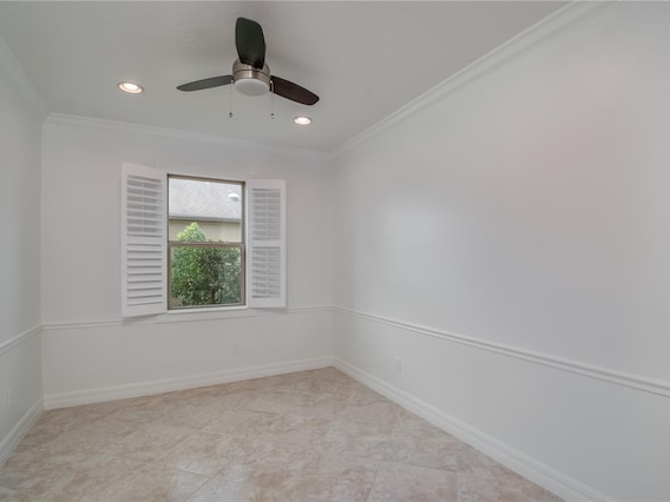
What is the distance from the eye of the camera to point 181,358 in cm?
376

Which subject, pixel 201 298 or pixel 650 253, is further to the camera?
pixel 201 298

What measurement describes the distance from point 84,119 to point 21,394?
8.03 feet

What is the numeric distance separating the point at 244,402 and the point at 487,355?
2257mm

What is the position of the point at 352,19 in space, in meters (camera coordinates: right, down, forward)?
(0.10, -1.32, 2.00)

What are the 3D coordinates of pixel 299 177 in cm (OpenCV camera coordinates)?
(-45, -91, 437)

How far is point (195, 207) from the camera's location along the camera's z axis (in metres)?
3.97

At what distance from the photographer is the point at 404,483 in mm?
2162

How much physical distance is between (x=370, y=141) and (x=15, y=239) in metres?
3.20

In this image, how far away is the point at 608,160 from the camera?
1813mm

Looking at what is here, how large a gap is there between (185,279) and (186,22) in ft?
8.64

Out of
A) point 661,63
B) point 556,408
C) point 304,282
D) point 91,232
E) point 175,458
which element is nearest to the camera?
point 661,63

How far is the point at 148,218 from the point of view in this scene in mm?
3551

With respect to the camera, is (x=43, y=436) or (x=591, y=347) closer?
(x=591, y=347)

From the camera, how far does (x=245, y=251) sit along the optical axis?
416cm

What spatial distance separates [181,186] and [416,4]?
3008mm

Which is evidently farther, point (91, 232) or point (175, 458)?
point (91, 232)

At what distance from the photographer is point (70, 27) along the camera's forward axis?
2.06 meters

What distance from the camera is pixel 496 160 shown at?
2.42 m

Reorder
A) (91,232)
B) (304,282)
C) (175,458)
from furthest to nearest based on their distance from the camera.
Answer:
(304,282)
(91,232)
(175,458)

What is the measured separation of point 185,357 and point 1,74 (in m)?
2.80

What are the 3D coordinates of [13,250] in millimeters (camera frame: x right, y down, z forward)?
(-2395, -5, 2618)

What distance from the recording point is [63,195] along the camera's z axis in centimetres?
330
